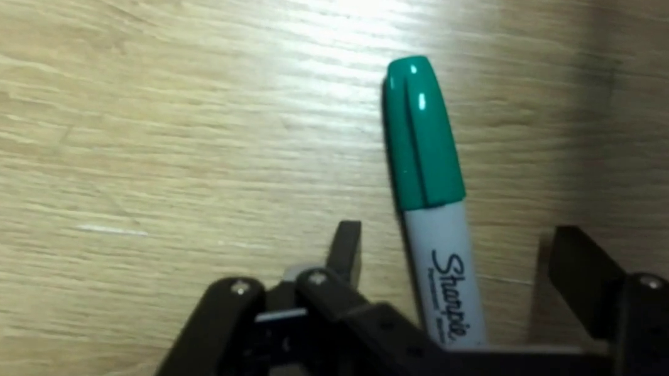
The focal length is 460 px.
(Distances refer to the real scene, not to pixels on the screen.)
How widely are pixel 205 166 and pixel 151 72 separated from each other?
0.04 metres

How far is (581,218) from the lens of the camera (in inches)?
6.65

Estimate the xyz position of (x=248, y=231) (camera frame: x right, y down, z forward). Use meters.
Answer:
(-0.030, 0.015, 0.165)

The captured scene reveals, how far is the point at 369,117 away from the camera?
16.8 centimetres

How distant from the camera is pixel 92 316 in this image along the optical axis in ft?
0.53

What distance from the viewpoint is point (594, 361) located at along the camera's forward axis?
0.09 meters

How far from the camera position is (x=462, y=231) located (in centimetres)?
15.5

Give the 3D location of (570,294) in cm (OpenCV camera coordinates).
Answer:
(7.5, 3.4, 14.2)

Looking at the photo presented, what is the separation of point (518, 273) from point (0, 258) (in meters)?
0.18

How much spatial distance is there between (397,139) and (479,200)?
39 mm

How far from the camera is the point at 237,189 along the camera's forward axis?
6.53 inches

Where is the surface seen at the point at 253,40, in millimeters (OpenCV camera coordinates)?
(-29, -52, 168)

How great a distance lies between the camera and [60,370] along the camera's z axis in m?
0.16

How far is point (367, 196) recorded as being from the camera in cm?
16.7

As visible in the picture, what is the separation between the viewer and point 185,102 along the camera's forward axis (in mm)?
167

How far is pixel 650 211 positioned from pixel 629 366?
0.12 meters

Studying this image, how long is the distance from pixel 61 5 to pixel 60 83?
0.088 ft

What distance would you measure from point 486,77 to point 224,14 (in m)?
0.10
